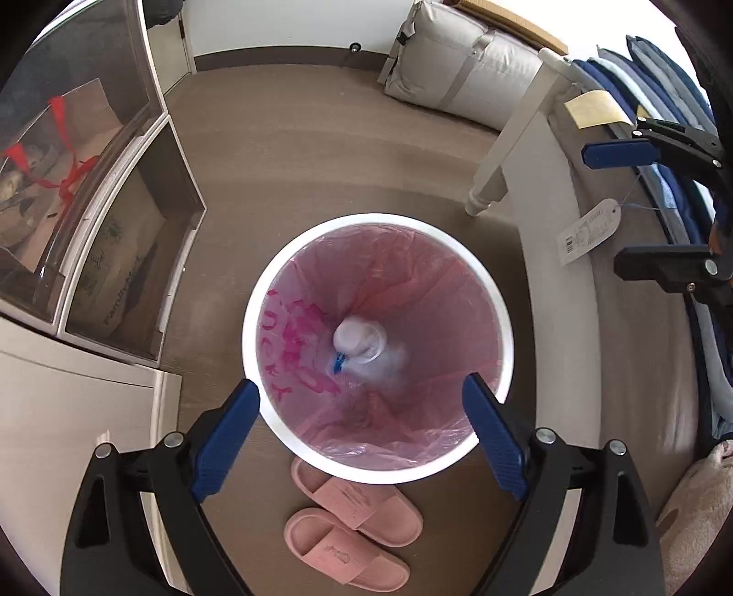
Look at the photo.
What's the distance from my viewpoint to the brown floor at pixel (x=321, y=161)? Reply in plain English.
The brown floor at pixel (x=321, y=161) is at a depth of 65.0 cm.
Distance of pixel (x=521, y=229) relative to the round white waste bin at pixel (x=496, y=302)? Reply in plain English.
The direct distance between the round white waste bin at pixel (x=496, y=302) and pixel (x=521, y=229) works out to 22.4 cm.
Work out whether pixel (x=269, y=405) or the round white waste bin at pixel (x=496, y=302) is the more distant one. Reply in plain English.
Between the round white waste bin at pixel (x=496, y=302) and pixel (x=269, y=405), the one that lies farther from the camera is the round white waste bin at pixel (x=496, y=302).
